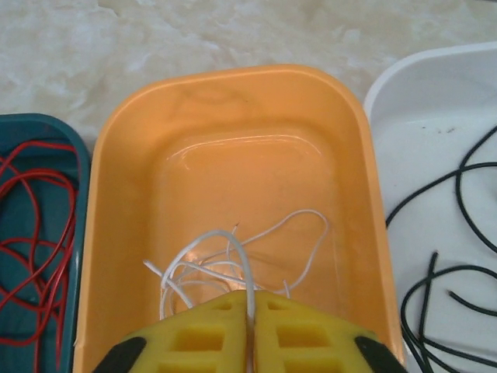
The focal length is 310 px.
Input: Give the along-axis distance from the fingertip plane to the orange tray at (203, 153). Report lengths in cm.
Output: Approximately 16.2 centimeters
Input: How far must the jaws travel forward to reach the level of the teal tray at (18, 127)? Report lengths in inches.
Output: Approximately 5.3 inches
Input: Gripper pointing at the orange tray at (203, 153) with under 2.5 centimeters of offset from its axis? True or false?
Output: False
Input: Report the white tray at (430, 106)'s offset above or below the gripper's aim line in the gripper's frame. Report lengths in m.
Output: Up: 0.031 meters
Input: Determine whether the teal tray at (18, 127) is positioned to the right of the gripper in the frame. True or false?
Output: False
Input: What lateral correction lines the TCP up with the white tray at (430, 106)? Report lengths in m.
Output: Right: 0.131 meters
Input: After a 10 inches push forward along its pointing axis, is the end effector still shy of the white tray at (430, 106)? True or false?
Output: False
